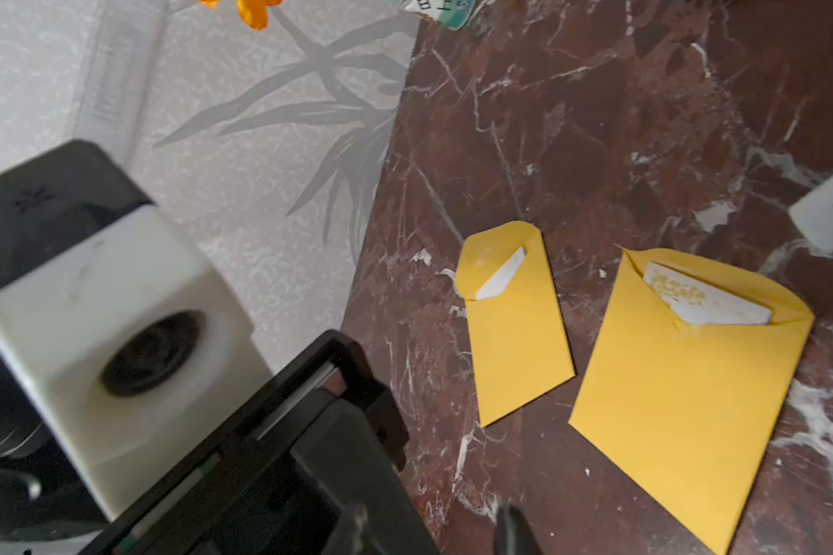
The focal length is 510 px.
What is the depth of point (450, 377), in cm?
46.9
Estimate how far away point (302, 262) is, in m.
0.797
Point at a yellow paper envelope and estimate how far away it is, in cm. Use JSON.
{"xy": [682, 388], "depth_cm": 26.2}
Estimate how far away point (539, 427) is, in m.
0.353
